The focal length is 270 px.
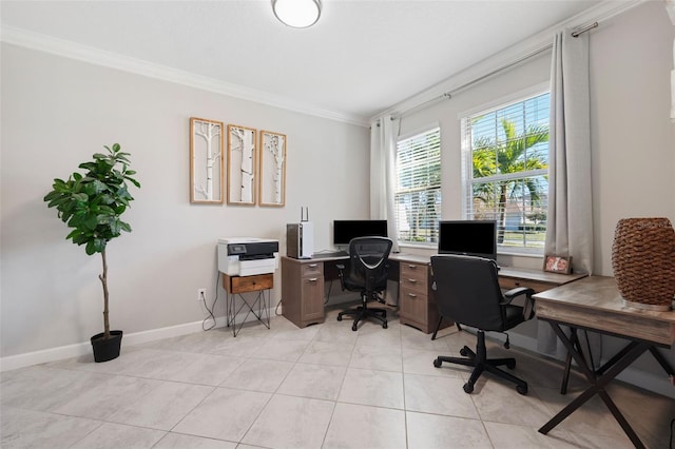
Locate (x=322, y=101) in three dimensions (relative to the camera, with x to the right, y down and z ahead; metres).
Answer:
(-0.21, -1.70, 3.70)

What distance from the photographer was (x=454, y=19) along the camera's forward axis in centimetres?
221

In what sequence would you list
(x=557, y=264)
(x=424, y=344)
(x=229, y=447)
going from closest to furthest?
1. (x=229, y=447)
2. (x=557, y=264)
3. (x=424, y=344)

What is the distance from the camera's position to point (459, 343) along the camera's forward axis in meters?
2.67

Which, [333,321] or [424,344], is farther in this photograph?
[333,321]

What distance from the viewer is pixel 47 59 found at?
7.85 ft

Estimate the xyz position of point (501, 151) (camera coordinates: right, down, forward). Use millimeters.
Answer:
(1728, -773, 2822)

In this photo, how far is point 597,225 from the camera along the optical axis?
2182 millimetres

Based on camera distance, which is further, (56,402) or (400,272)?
(400,272)

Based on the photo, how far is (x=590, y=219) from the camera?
2.18 metres

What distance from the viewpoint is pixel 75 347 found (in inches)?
96.5

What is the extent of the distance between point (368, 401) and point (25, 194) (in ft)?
10.7

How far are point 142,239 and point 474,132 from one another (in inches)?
150

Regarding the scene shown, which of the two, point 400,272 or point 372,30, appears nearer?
point 372,30

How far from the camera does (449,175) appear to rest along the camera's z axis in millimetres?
3289

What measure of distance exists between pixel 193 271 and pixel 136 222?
752 mm

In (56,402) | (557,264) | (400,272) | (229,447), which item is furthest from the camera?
(400,272)

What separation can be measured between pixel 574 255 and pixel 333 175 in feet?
9.54

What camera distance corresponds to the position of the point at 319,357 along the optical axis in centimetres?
240

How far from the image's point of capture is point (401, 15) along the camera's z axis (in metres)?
2.16

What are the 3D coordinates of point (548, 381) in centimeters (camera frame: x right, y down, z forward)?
(158, 117, 200)

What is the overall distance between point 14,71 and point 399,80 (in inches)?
142

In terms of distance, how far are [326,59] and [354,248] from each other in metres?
1.99
